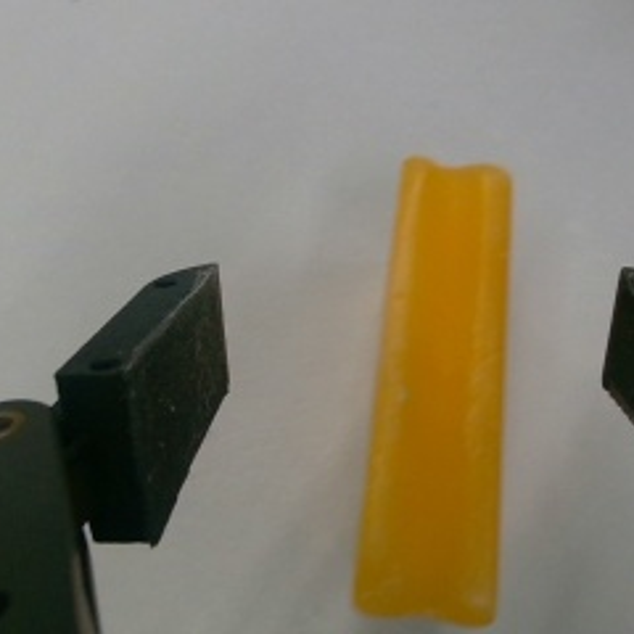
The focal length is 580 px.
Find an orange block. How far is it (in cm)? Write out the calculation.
Position in the image: (431, 495)
Edge pixels: (379, 386), (502, 397)
Span in the image = √((502 - 379)² + (397 - 386)²) = 123 px
Actual span ≈ 2.9 cm
Depth = focal length × actual span / span in the image = 580 × 2.9 / 123 = 13.7 cm
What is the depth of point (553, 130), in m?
0.233
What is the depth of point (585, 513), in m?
0.188
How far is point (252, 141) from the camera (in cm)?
22.4
